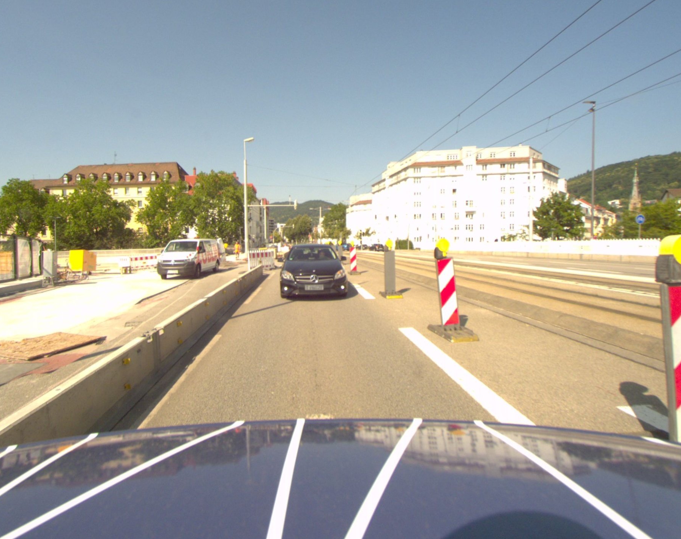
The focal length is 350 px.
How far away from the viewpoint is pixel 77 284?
47.8 feet

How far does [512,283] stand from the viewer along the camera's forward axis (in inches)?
443

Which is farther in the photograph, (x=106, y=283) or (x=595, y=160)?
(x=595, y=160)

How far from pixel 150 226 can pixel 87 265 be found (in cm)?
5842

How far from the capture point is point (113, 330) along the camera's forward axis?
22.3ft

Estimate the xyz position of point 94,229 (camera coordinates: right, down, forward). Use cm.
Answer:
(-4793, -765, 6140)

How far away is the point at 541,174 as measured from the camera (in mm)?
81972

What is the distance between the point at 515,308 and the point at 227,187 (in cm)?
6510

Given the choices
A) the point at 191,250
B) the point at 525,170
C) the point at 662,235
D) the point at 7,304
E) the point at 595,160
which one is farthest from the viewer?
the point at 525,170

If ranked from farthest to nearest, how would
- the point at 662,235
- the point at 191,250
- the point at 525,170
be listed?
the point at 525,170, the point at 662,235, the point at 191,250

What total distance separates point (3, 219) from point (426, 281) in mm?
84747

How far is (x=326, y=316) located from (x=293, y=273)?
1821 millimetres

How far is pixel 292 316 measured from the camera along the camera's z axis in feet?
25.0

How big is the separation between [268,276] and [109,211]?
64.6 meters

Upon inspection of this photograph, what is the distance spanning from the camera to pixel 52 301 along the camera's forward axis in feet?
32.6

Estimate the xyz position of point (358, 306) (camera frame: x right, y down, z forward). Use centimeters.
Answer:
(35, 89, 860)

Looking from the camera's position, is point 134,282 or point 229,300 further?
point 134,282

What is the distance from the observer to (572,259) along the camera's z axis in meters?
27.3

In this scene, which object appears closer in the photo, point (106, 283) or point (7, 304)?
point (7, 304)

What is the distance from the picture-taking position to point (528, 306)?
7735 mm

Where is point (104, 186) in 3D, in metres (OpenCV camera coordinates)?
(-48.34, -16.73, 64.20)

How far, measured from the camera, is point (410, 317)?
7.48 meters

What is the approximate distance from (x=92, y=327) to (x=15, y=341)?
137 cm
